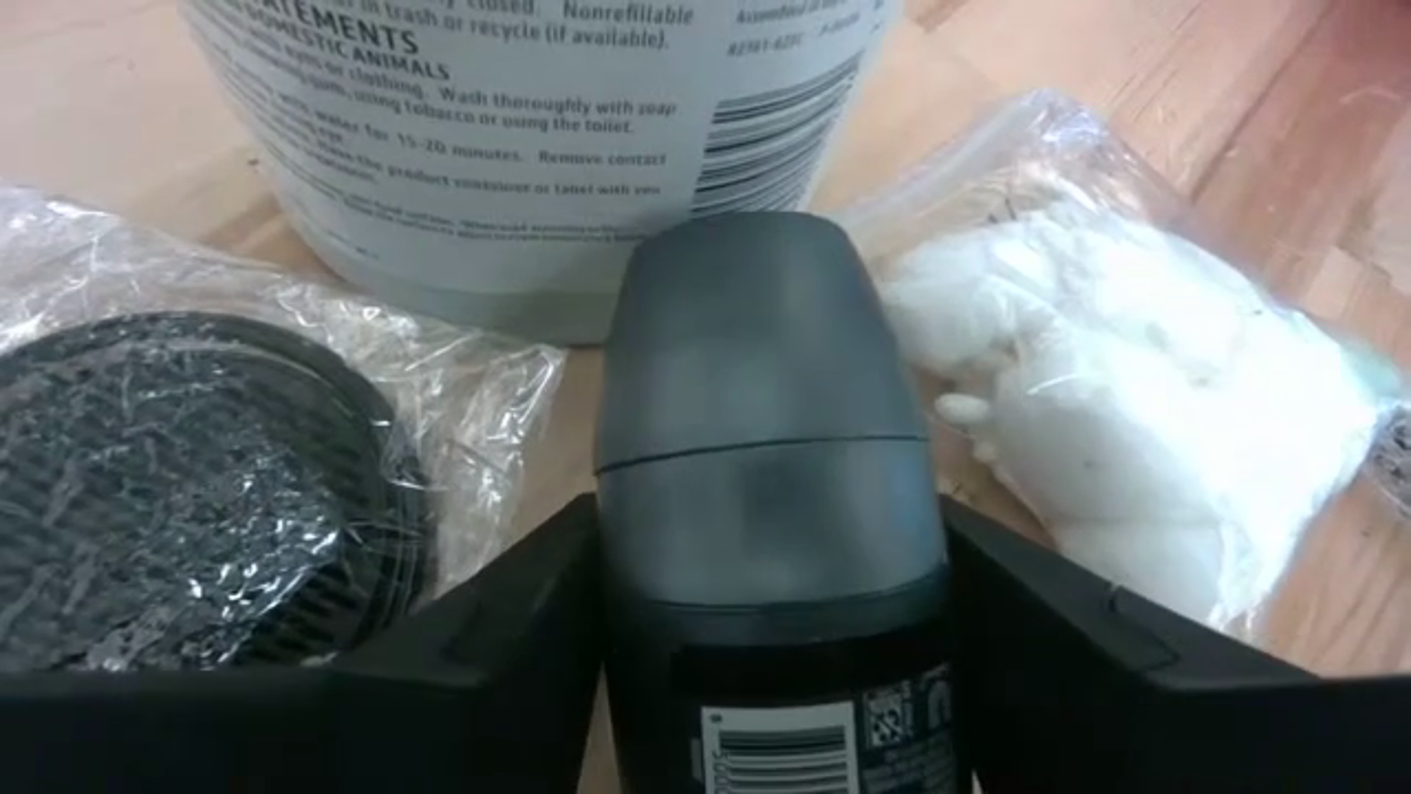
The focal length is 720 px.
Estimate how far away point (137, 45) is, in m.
0.134
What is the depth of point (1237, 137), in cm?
19.0
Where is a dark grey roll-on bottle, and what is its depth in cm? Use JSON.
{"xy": [777, 548], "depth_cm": 7.3}
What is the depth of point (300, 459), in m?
0.099
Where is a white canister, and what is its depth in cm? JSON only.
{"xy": [497, 133], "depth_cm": 7.9}
